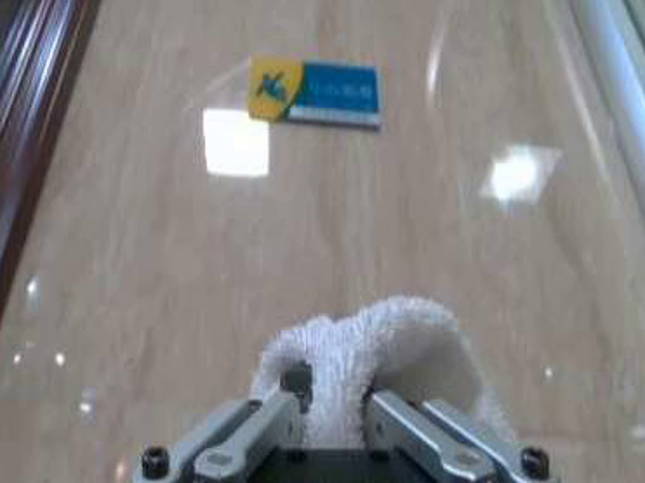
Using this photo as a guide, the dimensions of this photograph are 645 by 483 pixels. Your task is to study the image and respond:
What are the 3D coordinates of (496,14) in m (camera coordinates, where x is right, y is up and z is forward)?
(0.178, 0.176, 0.585)

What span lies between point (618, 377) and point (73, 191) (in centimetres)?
40.5

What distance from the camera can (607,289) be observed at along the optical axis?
0.42 m

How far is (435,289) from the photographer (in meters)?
0.41

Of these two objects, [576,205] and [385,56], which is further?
[385,56]

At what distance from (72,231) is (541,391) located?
341mm

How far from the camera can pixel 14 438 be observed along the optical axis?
1.117ft

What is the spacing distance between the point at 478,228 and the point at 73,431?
306 mm

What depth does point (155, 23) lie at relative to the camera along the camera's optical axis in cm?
54.0

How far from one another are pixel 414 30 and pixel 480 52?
0.07 metres

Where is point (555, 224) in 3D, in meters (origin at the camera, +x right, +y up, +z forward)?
(0.180, 0.010, 0.450)

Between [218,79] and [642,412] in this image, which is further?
[218,79]

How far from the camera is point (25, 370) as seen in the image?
0.36 meters

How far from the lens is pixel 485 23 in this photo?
1.886ft

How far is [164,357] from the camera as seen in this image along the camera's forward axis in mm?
373

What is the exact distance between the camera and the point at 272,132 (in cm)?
48.1

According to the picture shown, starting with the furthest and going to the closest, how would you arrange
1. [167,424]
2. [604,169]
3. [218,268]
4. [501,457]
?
1. [604,169]
2. [218,268]
3. [167,424]
4. [501,457]

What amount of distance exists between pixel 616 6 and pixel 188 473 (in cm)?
58.3

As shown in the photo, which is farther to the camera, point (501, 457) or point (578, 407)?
point (578, 407)

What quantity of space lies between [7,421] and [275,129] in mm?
259

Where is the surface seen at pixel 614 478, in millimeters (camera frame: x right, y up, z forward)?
(175, -107, 357)

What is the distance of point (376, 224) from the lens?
438 millimetres

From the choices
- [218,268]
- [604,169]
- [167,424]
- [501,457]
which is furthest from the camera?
[604,169]
